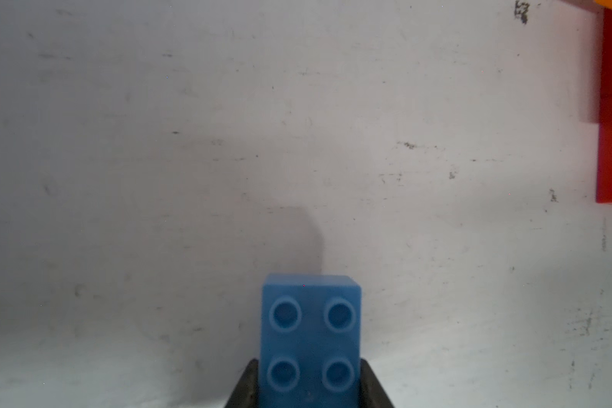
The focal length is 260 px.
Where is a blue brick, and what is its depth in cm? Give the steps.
Pixel: (311, 305)
Edges: (259, 366), (359, 369)
Apparent span = √((359 − 259)² + (369 − 366)²) = 100 px
True span ≈ 3.0 cm
Depth = focal length × true span / apparent span = 260 × 3.0 / 100 = 7.8 cm
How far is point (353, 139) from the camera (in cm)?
11.8
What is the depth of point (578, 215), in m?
0.161
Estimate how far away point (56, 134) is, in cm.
8.8
